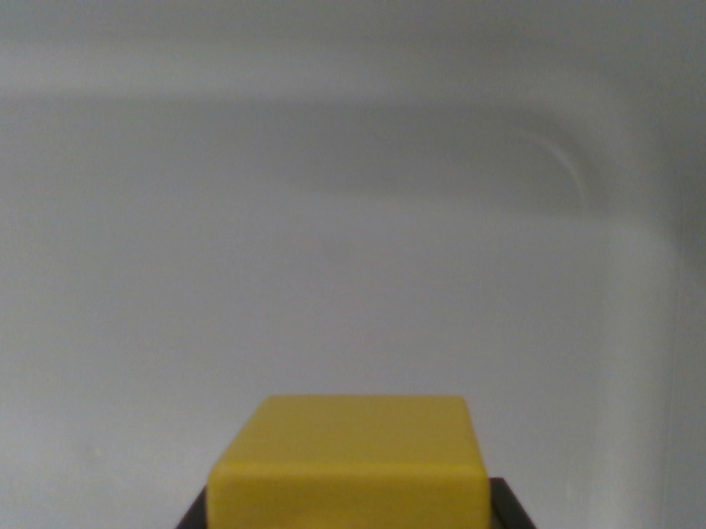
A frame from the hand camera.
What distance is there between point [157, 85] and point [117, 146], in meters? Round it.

0.03 metres.

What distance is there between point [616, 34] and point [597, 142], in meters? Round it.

0.04 metres.

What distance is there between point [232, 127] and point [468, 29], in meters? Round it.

0.11 metres.

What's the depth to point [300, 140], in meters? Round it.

0.30 metres.

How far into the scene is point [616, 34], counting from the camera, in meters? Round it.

0.28 metres.

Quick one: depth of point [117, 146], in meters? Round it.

0.31 metres.

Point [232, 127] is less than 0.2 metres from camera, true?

No.

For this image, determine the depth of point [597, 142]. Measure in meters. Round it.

0.29 metres.

